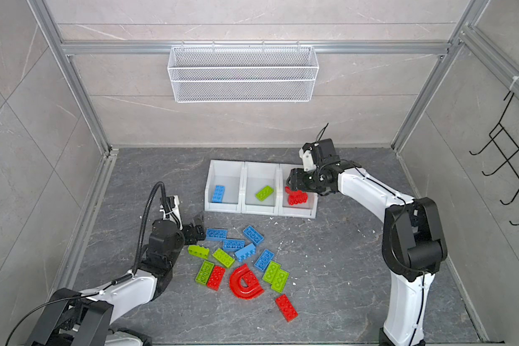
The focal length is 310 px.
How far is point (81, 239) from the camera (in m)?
1.003
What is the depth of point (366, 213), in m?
1.039
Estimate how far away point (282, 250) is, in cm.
95.1
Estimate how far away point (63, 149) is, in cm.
98.7
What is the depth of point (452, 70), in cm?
97.6
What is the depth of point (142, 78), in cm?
103.0
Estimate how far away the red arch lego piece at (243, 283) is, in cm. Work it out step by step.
True size ~ 9.9 cm
Edges: (233, 268), (253, 298)
Size in pixels = sqrt((253 - 233)**2 + (298 - 268)**2) = 36 px
Distance from the camera = focal length * true size / size in pixels = 310 * 9.9 / 36 = 85.2 cm
